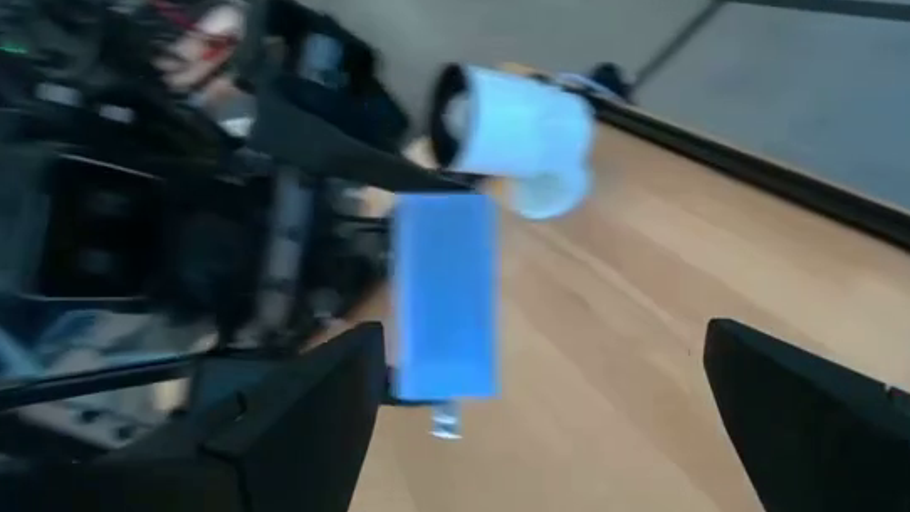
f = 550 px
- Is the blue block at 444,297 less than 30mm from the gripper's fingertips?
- No
